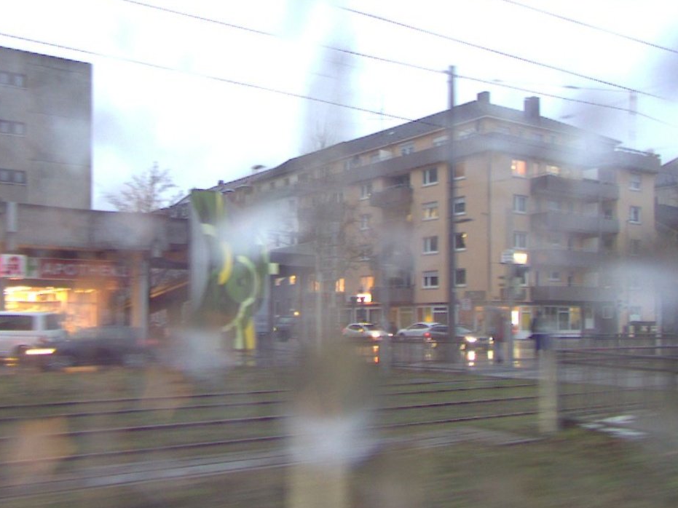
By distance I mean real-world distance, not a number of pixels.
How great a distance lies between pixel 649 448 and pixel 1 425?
7.29 m

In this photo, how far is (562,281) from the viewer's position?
60.6 meters

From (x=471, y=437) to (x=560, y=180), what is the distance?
183ft

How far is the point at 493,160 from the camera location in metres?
58.5

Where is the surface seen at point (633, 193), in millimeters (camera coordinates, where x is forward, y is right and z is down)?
(67662, 24880, -4877)

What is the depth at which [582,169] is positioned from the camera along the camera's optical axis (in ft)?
213

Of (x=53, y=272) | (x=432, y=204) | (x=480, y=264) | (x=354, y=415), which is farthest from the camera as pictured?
(x=432, y=204)

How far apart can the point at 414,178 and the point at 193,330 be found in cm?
3135

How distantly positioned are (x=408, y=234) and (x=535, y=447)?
56.2 meters

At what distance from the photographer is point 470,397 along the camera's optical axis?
1238 centimetres

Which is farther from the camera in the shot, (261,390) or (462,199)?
(462,199)

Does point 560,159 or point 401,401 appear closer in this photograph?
point 401,401

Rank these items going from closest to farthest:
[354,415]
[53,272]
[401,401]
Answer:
[354,415] → [401,401] → [53,272]

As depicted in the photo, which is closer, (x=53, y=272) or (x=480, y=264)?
(x=53, y=272)

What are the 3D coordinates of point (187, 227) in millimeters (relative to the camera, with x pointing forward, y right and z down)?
(37660, -8108, -1384)

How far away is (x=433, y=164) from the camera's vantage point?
2435 inches

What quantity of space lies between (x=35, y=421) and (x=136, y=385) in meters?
4.41

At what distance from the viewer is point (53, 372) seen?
1555 centimetres

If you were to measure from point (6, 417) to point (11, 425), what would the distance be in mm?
685

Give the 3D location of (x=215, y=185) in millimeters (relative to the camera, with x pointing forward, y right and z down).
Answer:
(38524, -6715, -3582)

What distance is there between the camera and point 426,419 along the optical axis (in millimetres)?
9487

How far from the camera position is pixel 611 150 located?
2588 inches

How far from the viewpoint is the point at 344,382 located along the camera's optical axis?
14491 mm
